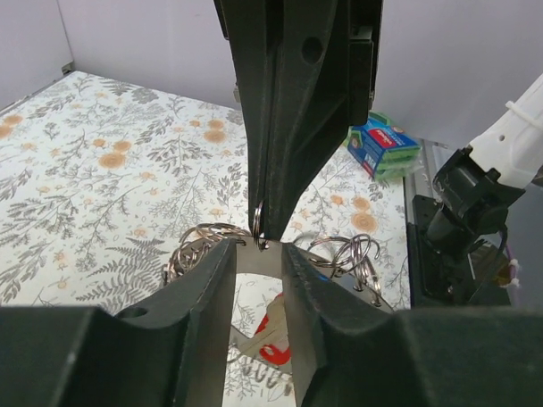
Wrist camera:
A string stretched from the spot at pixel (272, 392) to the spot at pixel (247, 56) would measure 31.2 centimeters.
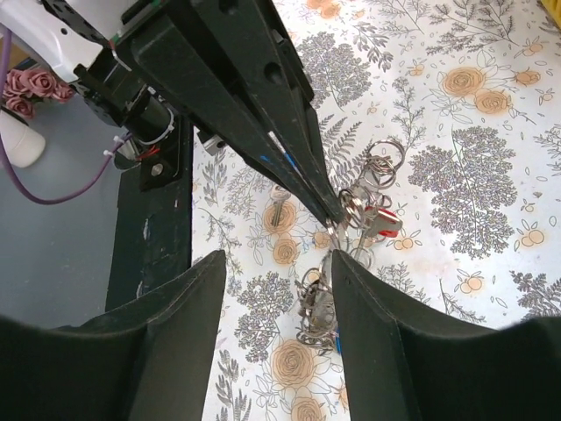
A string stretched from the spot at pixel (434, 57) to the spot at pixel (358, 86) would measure 8.8 centimeters.
